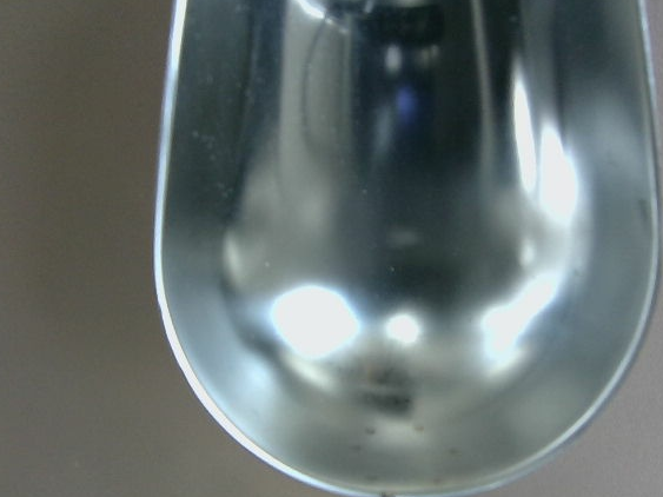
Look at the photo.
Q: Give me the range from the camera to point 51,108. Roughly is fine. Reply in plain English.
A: The range from the camera to point 51,108 is 179 mm.
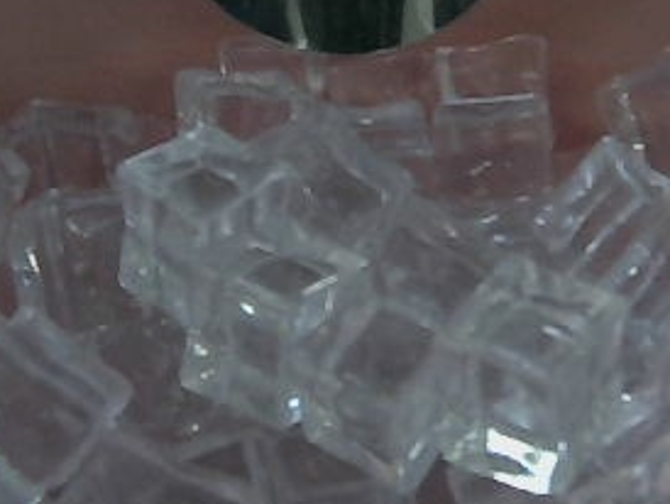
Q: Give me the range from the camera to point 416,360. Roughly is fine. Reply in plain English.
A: The range from the camera to point 416,360 is 172 mm.
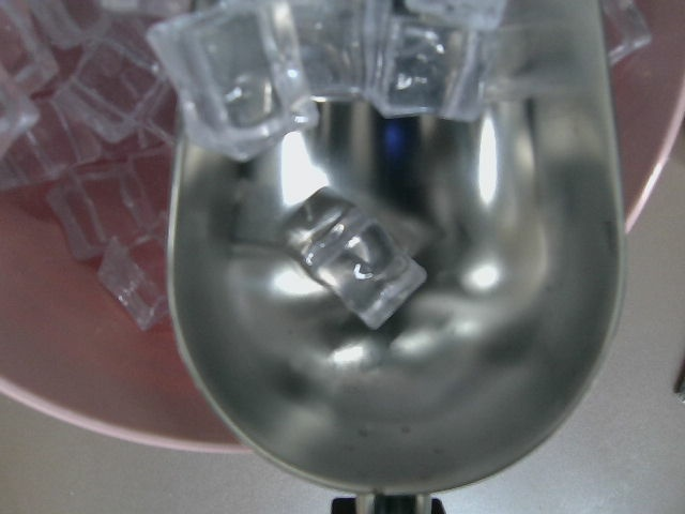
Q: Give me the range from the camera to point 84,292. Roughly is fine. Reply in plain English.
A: The range from the camera to point 84,292 is 144 mm.
